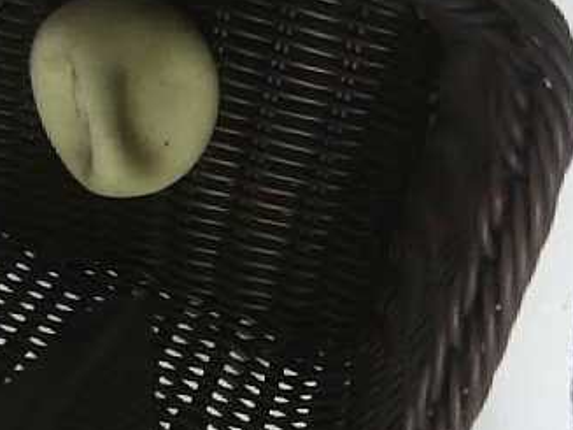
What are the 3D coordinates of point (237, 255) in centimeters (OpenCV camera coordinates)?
(-1.6, 1.3, 30.1)

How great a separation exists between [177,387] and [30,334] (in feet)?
0.16

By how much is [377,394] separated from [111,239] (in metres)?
0.11

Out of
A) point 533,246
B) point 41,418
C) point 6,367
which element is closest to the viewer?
point 41,418

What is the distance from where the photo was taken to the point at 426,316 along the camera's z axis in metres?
0.20

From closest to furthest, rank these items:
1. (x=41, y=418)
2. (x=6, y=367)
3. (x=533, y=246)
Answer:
(x=41, y=418)
(x=533, y=246)
(x=6, y=367)

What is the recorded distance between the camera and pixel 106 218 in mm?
307

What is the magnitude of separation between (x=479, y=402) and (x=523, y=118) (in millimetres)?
60

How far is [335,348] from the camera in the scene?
0.30 m

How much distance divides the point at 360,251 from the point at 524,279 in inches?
4.57

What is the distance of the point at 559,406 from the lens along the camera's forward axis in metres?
0.29

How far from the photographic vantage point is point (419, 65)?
0.888 feet

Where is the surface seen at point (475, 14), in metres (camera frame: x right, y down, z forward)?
(0.035, -0.037, 0.162)

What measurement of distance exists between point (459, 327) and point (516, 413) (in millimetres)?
128

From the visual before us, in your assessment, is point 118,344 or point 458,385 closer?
point 118,344

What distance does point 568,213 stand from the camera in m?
0.27

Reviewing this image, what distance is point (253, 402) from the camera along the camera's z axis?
28.8 cm

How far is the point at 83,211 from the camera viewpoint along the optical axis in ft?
1.01

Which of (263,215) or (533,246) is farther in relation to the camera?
(263,215)

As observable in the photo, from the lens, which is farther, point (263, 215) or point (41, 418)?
point (263, 215)

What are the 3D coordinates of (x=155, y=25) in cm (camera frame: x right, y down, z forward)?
(-3.9, -5.6, 26.7)

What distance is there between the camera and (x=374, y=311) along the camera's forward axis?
294mm

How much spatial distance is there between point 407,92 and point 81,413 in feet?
0.64
